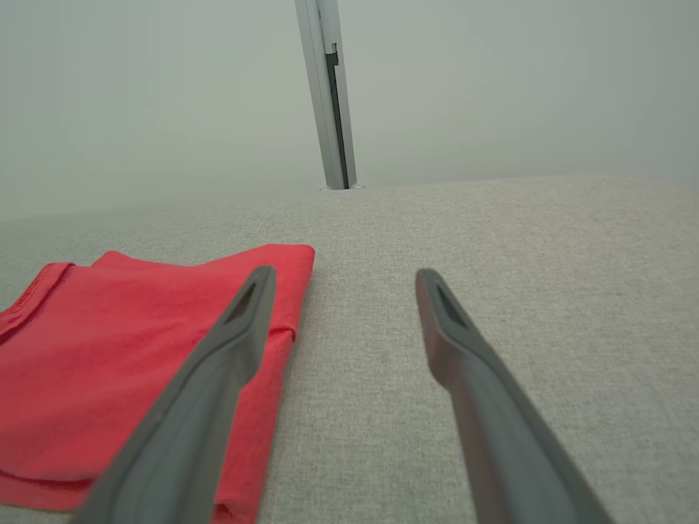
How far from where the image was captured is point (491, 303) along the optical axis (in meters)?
0.24

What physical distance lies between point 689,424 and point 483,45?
592mm

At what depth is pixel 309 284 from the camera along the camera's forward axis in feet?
0.89

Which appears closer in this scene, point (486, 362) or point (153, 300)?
point (486, 362)

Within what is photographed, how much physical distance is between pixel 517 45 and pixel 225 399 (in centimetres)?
68.3

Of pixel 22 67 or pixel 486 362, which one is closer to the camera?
pixel 486 362

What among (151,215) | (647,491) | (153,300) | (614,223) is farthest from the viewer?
(151,215)

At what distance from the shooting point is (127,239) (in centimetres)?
38.1

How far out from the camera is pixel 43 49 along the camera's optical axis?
25.54 inches

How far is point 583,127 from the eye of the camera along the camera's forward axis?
613 mm

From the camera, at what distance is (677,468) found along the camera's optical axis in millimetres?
148

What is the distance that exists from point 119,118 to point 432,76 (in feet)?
2.05

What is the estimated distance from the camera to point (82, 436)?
159 mm

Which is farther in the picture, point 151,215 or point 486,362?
point 151,215

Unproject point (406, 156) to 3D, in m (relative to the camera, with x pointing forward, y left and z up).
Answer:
(0.688, -0.110, 0.206)

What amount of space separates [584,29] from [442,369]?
0.69 metres

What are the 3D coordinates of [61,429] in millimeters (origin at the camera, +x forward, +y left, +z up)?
(159, 133, -78)

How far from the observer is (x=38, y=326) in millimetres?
220

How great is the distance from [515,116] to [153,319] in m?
0.65

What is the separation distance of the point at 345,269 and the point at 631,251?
220 millimetres

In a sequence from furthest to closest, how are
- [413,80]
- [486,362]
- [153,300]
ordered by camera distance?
1. [413,80]
2. [153,300]
3. [486,362]

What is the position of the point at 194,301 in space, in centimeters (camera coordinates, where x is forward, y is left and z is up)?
(23.1, 10.1, -2.6)

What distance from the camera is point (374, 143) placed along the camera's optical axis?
0.68 m
